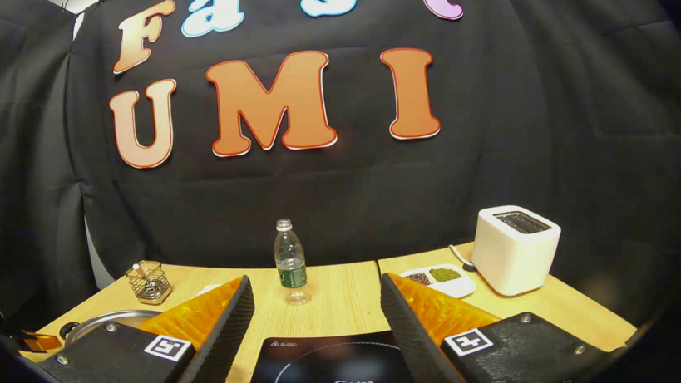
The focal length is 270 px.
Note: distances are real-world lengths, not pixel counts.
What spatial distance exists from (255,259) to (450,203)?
0.612 m

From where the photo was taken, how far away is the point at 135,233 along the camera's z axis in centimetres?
71.4

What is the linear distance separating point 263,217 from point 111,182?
54.7cm

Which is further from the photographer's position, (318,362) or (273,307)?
(273,307)

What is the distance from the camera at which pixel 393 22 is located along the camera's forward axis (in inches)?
25.14

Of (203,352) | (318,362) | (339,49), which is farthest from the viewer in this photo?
(339,49)

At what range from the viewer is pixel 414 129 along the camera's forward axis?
702 millimetres

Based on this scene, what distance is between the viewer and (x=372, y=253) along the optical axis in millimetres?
767

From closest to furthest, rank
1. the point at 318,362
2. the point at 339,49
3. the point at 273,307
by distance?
1. the point at 318,362
2. the point at 273,307
3. the point at 339,49

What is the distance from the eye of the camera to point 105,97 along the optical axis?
57.9 cm

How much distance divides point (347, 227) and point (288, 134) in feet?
1.092

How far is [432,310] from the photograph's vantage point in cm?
10.7

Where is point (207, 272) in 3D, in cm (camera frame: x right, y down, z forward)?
(-37.2, 27.8, 66.6)

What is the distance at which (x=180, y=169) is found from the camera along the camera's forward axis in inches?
26.54

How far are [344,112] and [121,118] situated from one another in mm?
703

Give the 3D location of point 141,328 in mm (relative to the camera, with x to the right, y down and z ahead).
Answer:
(-77, 68, 72)

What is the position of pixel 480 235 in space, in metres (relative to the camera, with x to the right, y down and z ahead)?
(0.316, 0.120, 0.537)

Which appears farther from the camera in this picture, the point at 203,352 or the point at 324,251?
the point at 324,251

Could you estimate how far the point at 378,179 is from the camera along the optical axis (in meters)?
0.724

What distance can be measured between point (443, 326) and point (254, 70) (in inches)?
29.69

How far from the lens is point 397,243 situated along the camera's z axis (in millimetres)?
766

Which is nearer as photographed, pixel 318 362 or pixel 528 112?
pixel 318 362

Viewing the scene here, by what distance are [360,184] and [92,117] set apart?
906 millimetres
